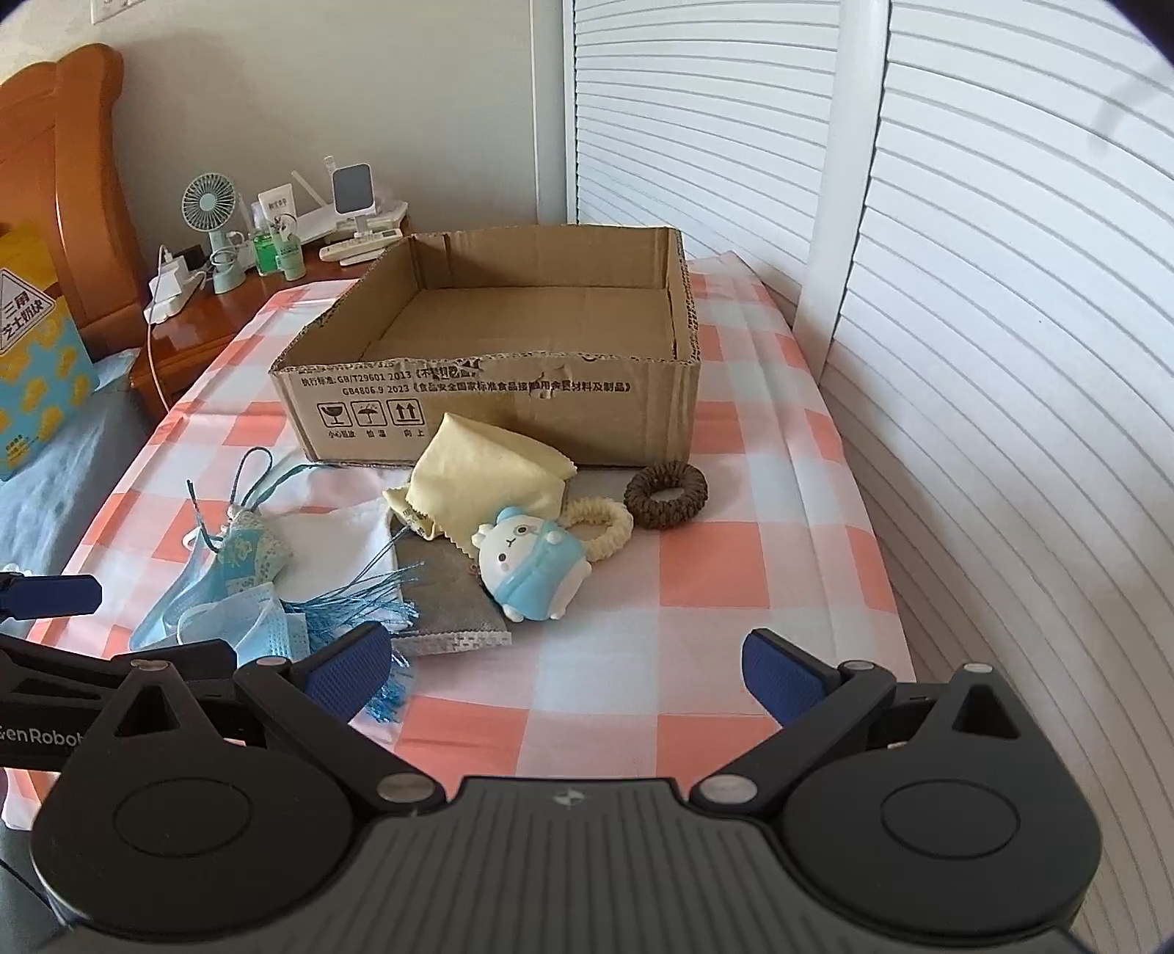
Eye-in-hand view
Is the 4 inches finger gap too small to fit the plush toy?

no

Based on the photo, is the brown knobbly scrunchie narrow enough to grip with fingers that open to 1 inch?

no

The cardboard box seen at 560,336 is fixed in place. Closer to the camera or farther from it: which way does the pale yellow cloth seen at 475,472 have to go to reach it?

farther

Would a person carrying the brown knobbly scrunchie over to the pale yellow cloth seen at 475,472 have to move it toward the right or the left side of the photo?

left

If a person carried the cardboard box seen at 560,336 to the plush toy, would they be moving it farther from the camera or closer to the camera?

closer

